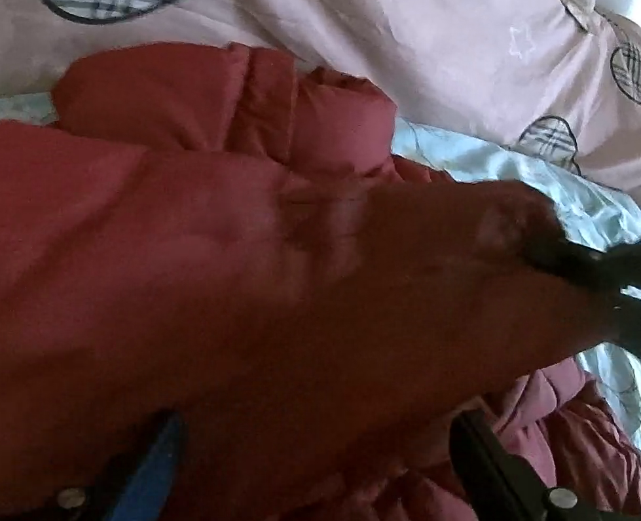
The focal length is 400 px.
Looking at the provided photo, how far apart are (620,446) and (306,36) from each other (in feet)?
1.376

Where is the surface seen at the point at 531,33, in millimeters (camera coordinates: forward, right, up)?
(434, 284, 320)

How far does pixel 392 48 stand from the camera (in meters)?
0.358

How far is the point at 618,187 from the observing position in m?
0.590

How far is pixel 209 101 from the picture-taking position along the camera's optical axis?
249mm

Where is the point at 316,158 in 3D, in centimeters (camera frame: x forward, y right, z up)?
(28.2, -0.3, 7.3)

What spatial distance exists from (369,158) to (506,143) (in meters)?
0.313

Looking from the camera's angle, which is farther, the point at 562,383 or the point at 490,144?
the point at 490,144

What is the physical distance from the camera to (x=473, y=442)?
0.091 metres

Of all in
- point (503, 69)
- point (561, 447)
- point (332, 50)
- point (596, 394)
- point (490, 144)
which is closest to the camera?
point (561, 447)

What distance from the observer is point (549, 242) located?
7.47 inches

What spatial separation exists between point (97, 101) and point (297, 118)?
0.450 ft

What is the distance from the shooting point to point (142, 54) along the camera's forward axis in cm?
23.0

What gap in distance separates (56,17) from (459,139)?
44.3cm

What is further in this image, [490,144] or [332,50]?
[490,144]

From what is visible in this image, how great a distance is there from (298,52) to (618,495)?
1.428 feet

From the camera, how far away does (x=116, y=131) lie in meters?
0.221

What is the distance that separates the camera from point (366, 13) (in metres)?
0.324

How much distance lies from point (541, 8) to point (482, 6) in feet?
0.452

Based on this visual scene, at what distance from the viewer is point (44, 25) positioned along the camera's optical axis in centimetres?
22.4

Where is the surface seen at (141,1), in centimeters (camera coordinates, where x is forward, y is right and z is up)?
(25.1, -13.9, 21.1)

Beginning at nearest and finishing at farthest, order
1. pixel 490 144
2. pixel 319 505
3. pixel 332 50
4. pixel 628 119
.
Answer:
pixel 319 505 < pixel 332 50 < pixel 490 144 < pixel 628 119

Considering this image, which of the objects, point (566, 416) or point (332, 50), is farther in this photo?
point (332, 50)
